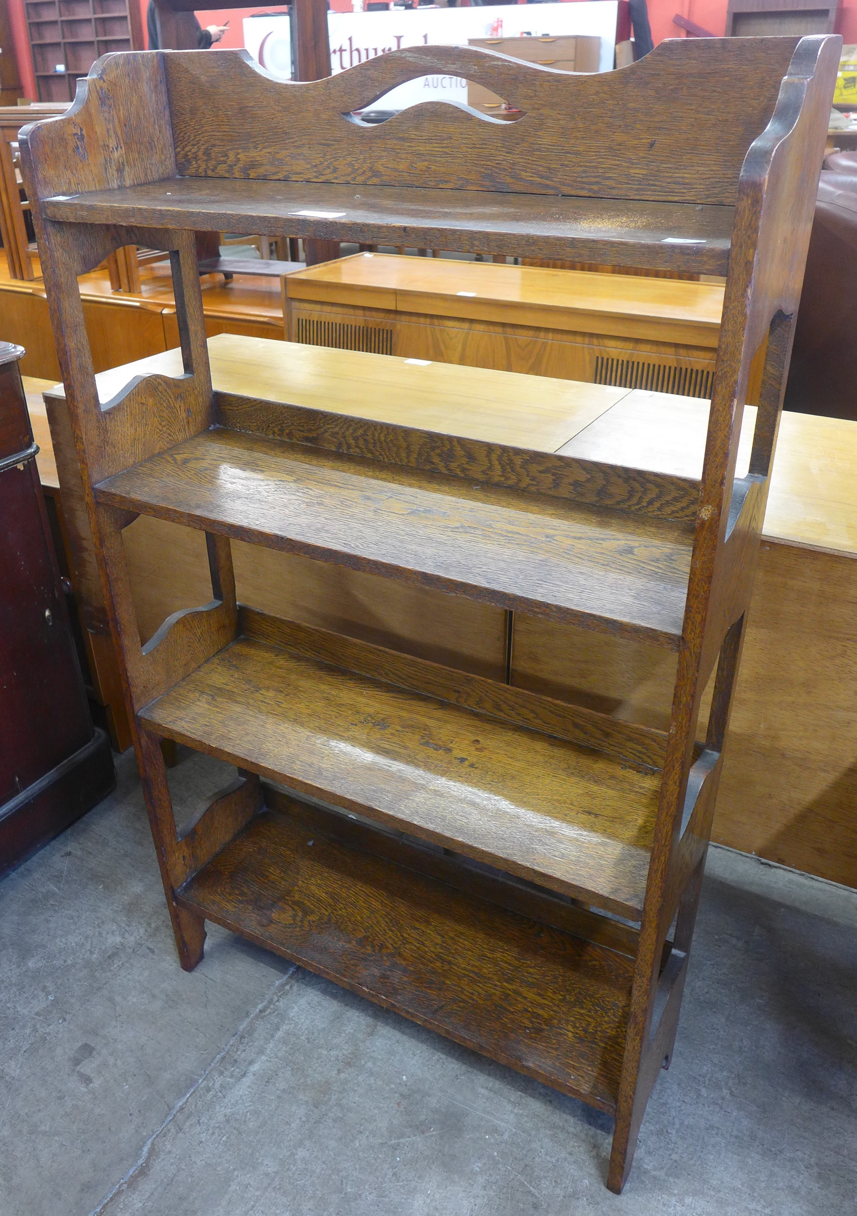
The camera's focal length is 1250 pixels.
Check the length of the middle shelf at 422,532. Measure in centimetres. Best guess, 69.1 cm.
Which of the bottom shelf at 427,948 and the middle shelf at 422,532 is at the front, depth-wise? It looks like the middle shelf is nearer.
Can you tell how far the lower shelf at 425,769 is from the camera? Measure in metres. Depth: 1.611 m.
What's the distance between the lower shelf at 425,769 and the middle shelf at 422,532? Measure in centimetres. Best guess: 33.8 cm.
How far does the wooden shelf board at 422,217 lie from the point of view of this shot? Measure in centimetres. 123.4 cm from the camera.
